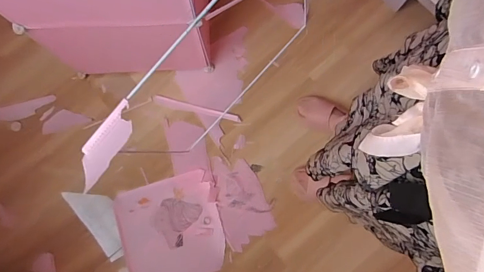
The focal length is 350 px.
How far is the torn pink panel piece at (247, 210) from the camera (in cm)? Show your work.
Endpoints: (212, 157), (241, 252)
True size ≈ 33.5 cm
Apparent size = √((241 - 212)² + (252 - 157)²) = 99 px
Depth = focal length × true size / apparent size = 350 × 33.5 / 99 = 118.4 cm
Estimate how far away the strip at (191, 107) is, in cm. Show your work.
Endpoints: (152, 99), (241, 121)
True size ≈ 32.6 cm
Apparent size = √((241 - 152)² + (121 - 99)²) = 92 px
Depth = focal length × true size / apparent size = 350 × 32.6 / 92 = 124.0 cm
